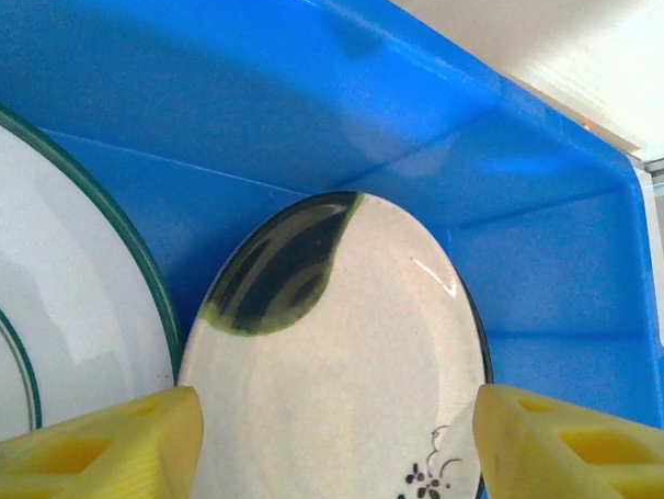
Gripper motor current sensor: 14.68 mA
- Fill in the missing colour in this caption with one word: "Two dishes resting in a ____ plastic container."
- Blue
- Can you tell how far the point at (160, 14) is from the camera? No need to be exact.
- 4in
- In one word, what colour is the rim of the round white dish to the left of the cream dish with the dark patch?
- Green
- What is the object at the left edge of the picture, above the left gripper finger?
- It is a white plate with green rings.
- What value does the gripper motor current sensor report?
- The gripper motor current sensor reports 14.68 mA.
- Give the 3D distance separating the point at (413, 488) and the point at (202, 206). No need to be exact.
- 6in
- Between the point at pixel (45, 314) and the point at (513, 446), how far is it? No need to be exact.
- 4in
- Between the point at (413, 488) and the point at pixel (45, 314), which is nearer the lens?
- The point at pixel (45, 314)
